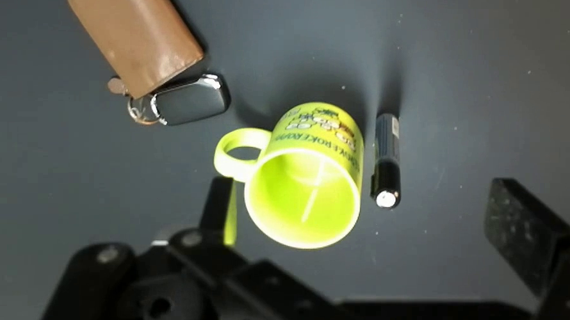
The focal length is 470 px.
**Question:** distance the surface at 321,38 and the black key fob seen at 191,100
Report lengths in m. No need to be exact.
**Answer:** 0.13

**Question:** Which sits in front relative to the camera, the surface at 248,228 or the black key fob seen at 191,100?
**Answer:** black key fob seen at 191,100

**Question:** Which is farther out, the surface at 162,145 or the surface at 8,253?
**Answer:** surface at 8,253

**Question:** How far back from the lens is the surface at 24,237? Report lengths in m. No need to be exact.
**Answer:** 0.56

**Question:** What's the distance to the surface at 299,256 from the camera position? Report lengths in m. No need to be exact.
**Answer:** 0.50

